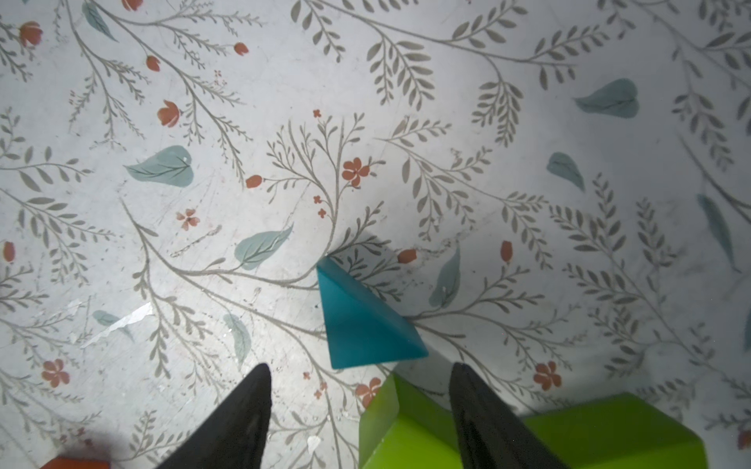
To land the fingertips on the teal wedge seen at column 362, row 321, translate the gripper 0.1 cm left, 0.9 cm up and 1.8 cm forward.
